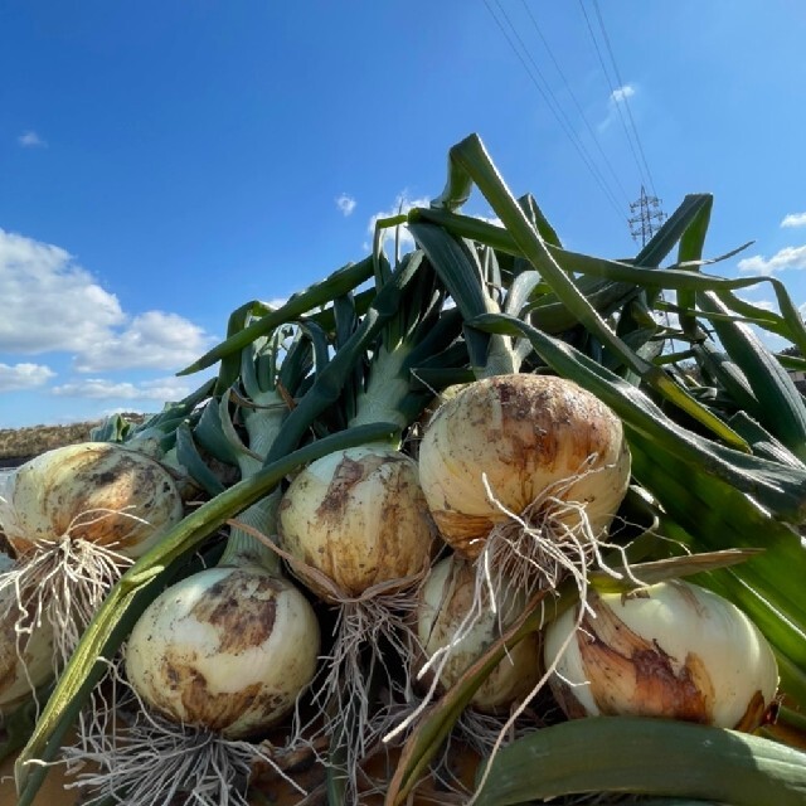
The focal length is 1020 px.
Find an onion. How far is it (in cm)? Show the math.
Location: (359, 576)
Edge pixels: (357, 790), (359, 447)
Size in pixels = √((359 - 357)² + (790 - 447)²) = 343 px
Actual size ≈ 19.0 cm
Distance from the camera = focal length × actual size / size in pixels = 1020 × 19.0 / 343 = 56.5 cm
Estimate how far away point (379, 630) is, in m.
0.575
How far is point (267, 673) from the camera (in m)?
0.541
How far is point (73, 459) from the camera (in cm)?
64.3
